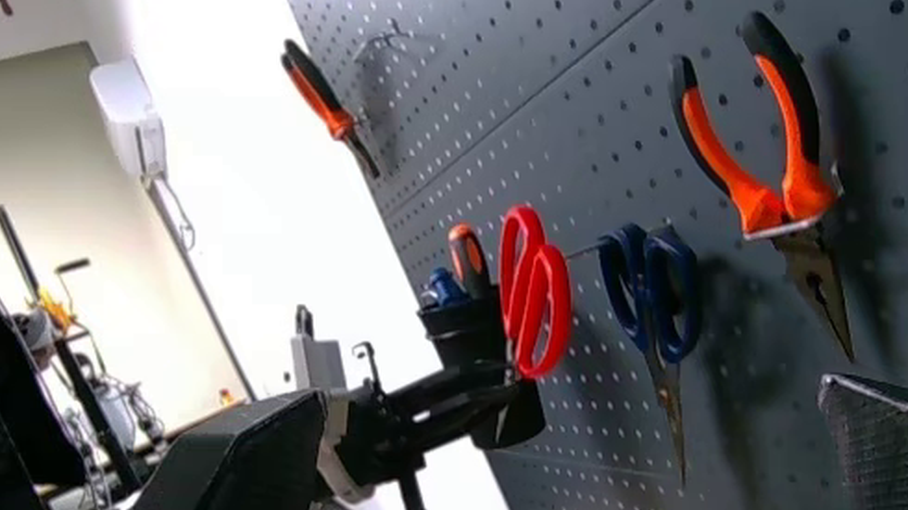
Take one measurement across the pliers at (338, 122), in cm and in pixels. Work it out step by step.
Physical span ≈ 15.1 cm
Endpoints: (284, 47), (377, 176)
Span in pixels = √((377 - 284)² + (176 - 47)²) = 159 px
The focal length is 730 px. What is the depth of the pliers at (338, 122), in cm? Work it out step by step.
Distance from the camera = focal length × physical span / span in pixels = 730 × 15.1 / 159 = 69.3 cm
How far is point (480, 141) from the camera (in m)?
0.559
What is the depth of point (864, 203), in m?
0.303
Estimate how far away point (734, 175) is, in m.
0.316
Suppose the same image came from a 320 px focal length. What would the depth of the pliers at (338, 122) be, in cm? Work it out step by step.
Distance from the camera = focal length × physical span / span in pixels = 320 × 15.1 / 159 = 30.4 cm
